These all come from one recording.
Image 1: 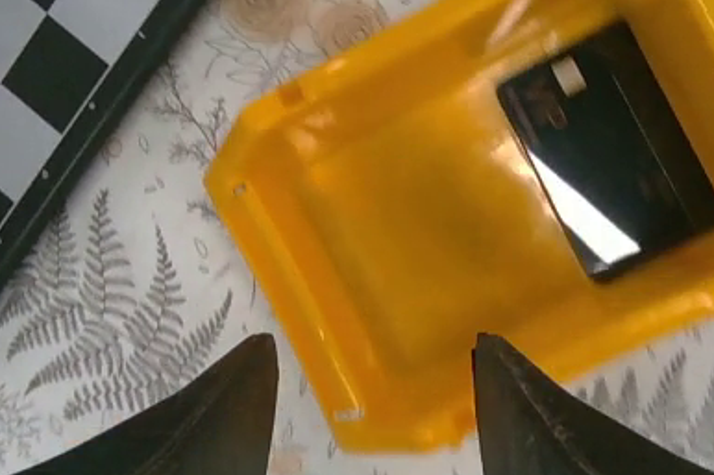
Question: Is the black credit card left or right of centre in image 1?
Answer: right

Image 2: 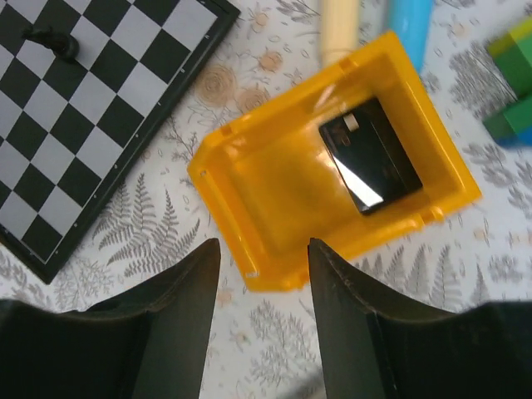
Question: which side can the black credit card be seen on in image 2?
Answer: right

